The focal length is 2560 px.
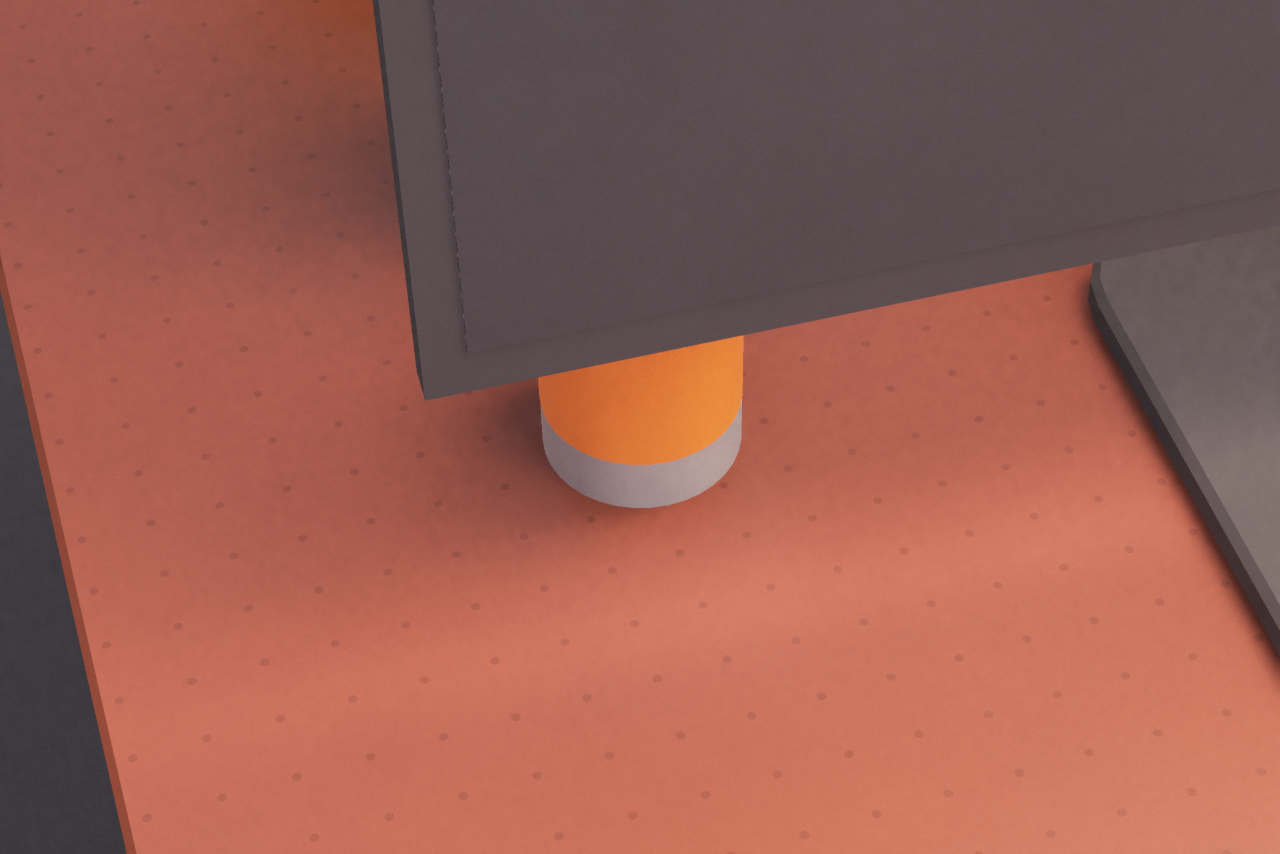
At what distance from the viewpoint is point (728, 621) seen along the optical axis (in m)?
0.568

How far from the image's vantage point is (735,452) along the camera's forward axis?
0.600 m

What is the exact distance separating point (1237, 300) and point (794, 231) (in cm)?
17.8

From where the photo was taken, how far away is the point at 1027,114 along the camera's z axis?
47.9 cm

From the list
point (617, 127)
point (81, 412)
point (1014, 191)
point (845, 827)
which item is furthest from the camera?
point (81, 412)

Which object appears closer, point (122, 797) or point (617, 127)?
point (617, 127)

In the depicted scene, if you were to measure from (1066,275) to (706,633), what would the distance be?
0.145m

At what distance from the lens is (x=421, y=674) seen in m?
0.560

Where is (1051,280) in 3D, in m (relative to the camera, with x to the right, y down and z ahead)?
(0.103, -0.037, 0.640)

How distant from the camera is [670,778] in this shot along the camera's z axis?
54.0 centimetres

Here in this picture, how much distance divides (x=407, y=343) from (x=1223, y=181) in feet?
0.701

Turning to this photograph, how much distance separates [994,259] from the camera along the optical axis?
50.6 cm

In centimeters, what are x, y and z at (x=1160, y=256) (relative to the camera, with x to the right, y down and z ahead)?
(12.8, -4.2, 63.1)

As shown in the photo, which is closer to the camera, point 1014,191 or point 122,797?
point 1014,191

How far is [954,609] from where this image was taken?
1.868 ft

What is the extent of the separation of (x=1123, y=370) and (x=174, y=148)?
0.840 feet

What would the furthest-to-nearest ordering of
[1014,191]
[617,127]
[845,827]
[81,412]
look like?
[81,412], [845,827], [1014,191], [617,127]

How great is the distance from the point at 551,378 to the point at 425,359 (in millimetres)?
93

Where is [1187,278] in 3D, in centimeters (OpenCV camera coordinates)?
(13.4, -3.6, 62.5)

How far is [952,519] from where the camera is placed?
1.926 feet

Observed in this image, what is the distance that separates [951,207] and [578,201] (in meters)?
0.076

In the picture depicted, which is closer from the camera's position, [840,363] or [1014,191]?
[1014,191]

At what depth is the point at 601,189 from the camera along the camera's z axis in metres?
0.464
